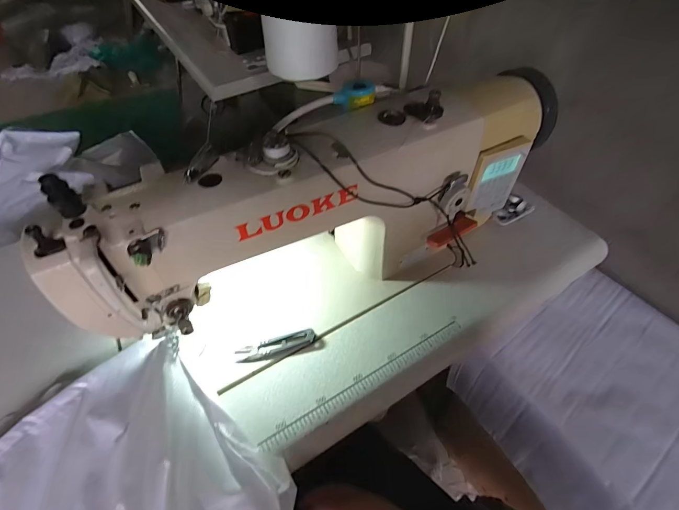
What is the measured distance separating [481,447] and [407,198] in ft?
2.771

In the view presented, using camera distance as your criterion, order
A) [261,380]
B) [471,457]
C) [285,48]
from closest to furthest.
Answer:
1. [261,380]
2. [285,48]
3. [471,457]

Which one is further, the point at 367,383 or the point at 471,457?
the point at 471,457

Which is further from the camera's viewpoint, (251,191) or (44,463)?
(44,463)

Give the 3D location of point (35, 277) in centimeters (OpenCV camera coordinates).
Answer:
(-22.6, 1.6, 25.5)

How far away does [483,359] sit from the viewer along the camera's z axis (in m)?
0.643

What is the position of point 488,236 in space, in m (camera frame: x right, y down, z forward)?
(0.242, -0.030, 0.560)

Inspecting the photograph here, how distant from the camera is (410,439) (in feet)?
3.384

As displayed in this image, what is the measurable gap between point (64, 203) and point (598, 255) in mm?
729

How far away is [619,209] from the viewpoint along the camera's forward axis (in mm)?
890

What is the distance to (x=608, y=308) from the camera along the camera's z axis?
2.275ft

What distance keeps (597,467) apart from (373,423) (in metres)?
0.343

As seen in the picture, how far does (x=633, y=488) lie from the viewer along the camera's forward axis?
51.0 centimetres

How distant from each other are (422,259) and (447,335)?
13.4cm

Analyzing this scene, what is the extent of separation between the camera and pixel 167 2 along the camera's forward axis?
1.507m

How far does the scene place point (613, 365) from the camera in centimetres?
63.0

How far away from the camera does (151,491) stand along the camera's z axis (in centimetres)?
33.0

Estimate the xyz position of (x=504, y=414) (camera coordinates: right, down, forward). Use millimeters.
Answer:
(310, 300, 646)

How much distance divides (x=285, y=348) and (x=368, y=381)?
0.111 metres

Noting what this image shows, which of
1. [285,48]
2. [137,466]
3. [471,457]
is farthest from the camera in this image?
[471,457]

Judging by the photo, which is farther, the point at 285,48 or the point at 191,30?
the point at 191,30

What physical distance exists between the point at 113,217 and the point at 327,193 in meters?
0.183

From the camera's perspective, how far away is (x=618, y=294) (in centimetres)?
70.9
